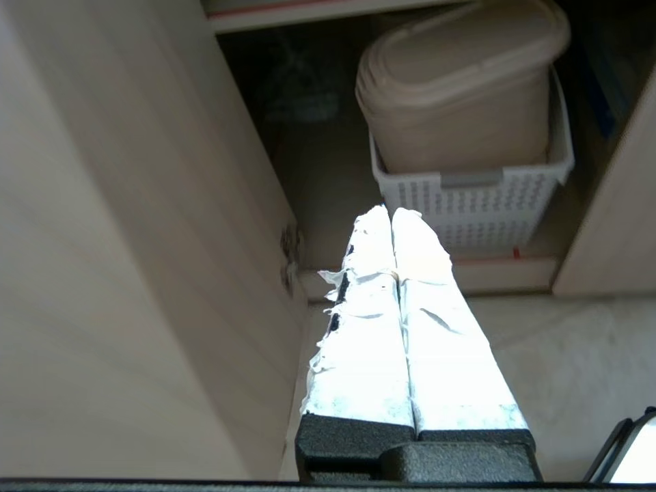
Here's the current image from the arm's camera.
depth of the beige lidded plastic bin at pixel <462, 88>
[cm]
approx. 49.2 cm
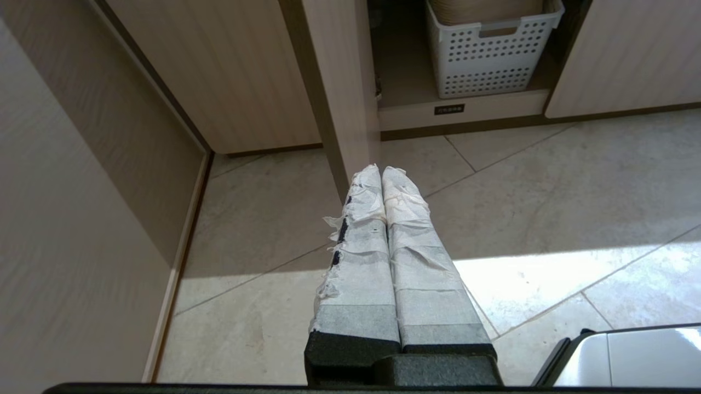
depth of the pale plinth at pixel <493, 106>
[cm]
approx. 86.4 cm
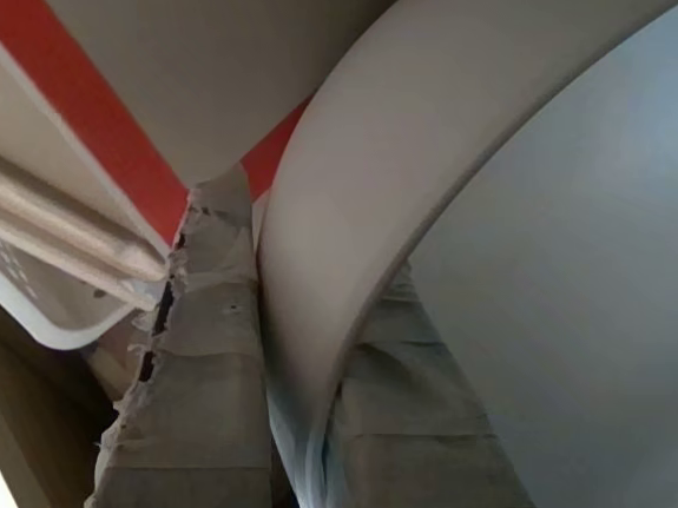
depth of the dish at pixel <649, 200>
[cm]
approx. 19.6 cm
